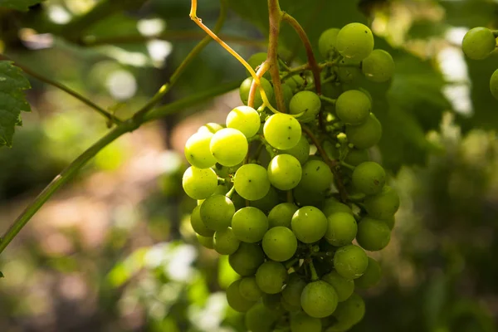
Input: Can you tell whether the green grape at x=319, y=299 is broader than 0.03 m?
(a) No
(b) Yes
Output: a
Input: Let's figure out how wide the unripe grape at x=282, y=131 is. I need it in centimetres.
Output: 1.5 cm.
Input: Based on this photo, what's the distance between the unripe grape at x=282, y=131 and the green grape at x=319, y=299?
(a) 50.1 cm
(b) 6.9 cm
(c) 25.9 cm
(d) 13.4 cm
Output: b
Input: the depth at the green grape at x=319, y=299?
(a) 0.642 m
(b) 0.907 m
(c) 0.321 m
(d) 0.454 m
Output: c
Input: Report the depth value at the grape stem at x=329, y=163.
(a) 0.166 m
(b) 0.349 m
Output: b
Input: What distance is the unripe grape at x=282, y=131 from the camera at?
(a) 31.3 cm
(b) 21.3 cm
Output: a
